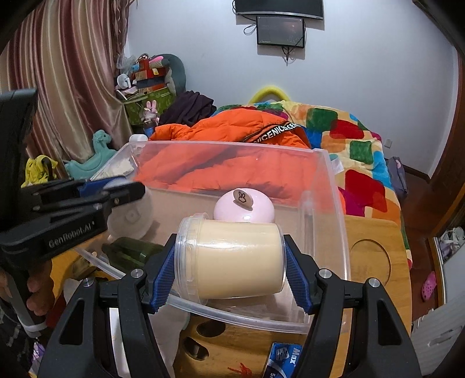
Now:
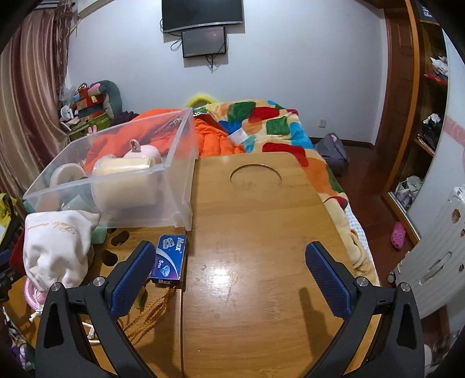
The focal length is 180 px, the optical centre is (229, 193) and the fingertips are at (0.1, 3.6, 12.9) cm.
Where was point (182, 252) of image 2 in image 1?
[295, 365]
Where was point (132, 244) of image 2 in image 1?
[229, 340]
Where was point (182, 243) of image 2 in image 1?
[298, 355]
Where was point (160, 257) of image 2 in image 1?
[272, 370]
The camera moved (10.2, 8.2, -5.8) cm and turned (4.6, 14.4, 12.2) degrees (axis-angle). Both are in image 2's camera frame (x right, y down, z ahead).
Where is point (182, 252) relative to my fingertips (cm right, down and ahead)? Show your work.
Same point in image 1: (295, 365)
Lens distortion: too large to triangulate
Depth ≈ 14.6 cm
Right of the camera ≈ -4.1 cm
Down from the camera ≈ 5.2 cm
From the fingertips = (right, down, depth) - fingertips = (-4.1, 5.2, 14.6) - (0.1, 3.6, 12.9) = (-4.2, 1.6, 1.7) cm
Would the fingertips close on that exact spot? no
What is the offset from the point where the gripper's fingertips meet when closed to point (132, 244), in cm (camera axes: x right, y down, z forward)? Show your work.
Same point in image 1: (229, 340)
Lens distortion: too large to triangulate
Depth ≈ 16.3 cm
Right of the camera ≈ -10.0 cm
Down from the camera ≈ 5.4 cm
From the fingertips = (right, down, depth) - fingertips = (-10.0, 5.4, 16.3) - (0.1, 3.6, 12.9) = (-10.1, 1.8, 3.4) cm
Would the fingertips close on that exact spot? no
